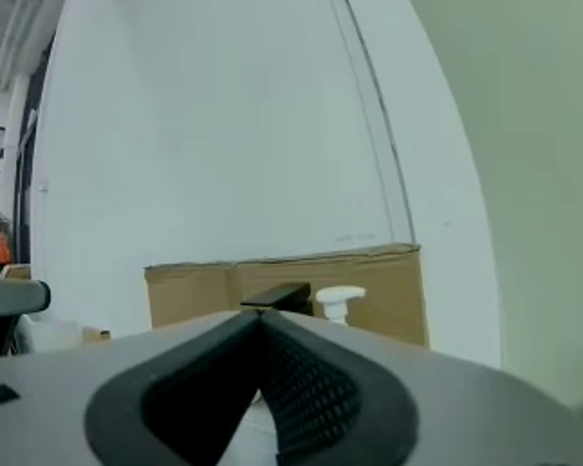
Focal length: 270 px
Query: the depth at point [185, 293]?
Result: roughly 21.8 inches
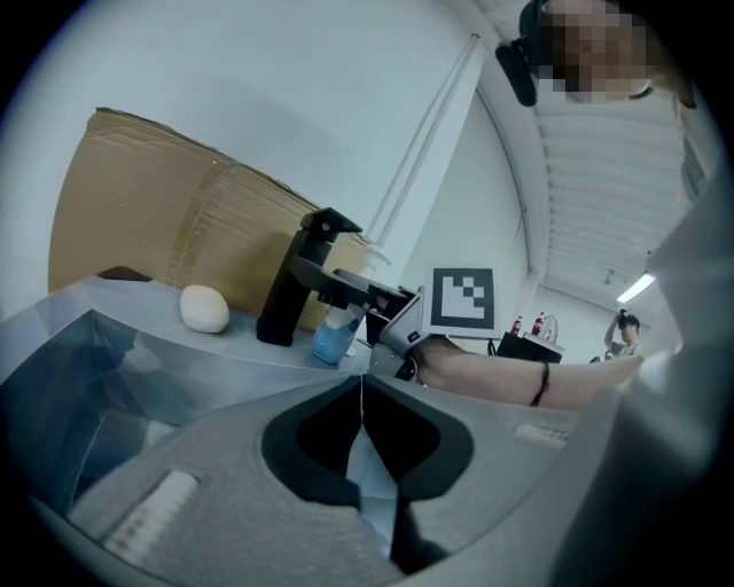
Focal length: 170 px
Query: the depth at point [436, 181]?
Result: roughly 15.4 inches
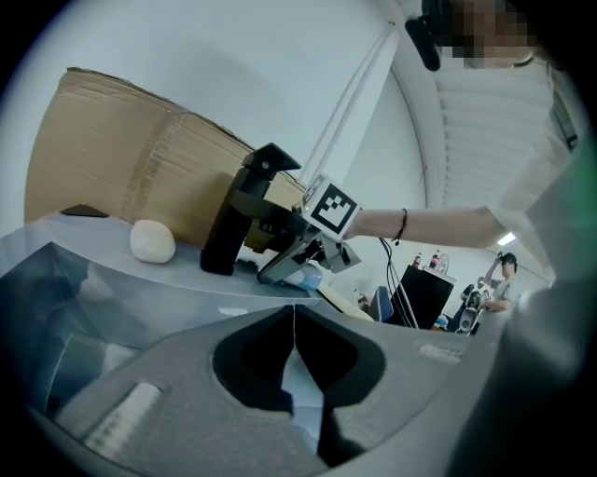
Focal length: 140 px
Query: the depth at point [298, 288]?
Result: roughly 10.6 inches
